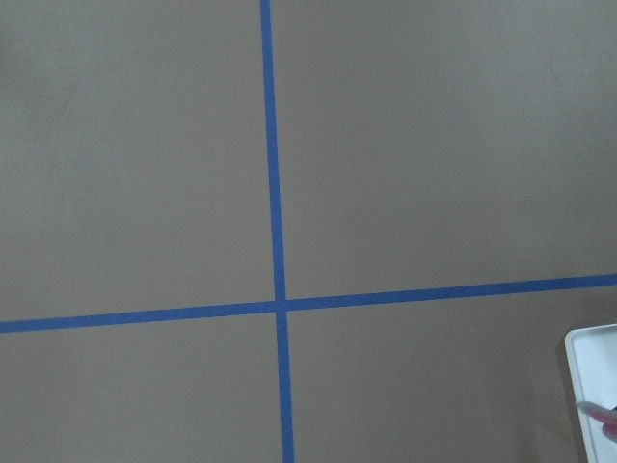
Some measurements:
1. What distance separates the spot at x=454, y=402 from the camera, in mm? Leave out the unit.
384
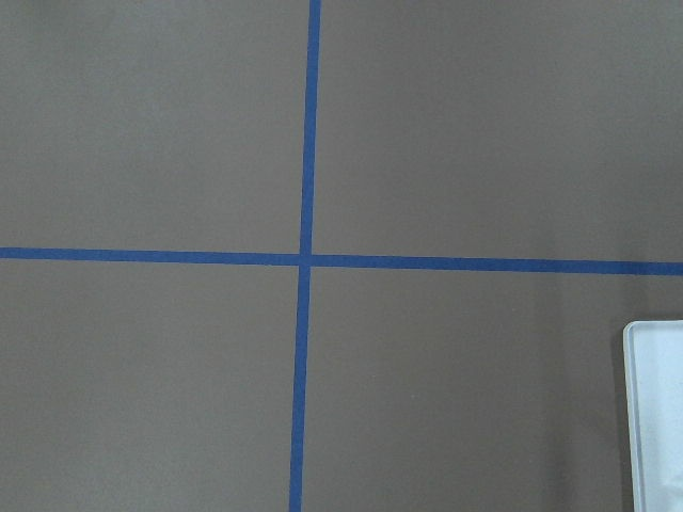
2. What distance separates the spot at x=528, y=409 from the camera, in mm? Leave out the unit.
378
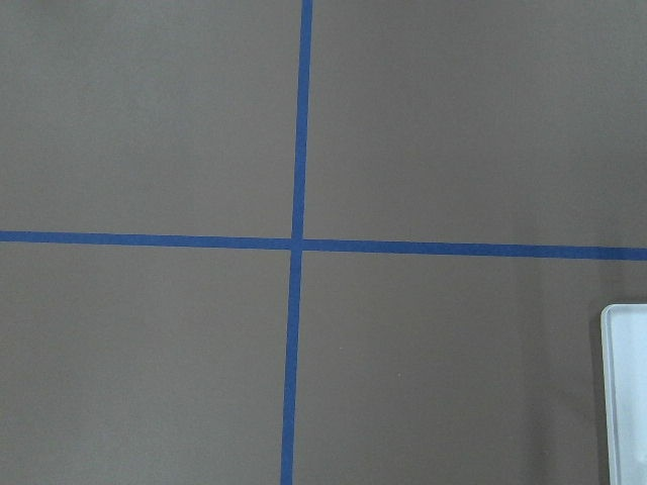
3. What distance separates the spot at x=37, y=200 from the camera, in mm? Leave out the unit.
441
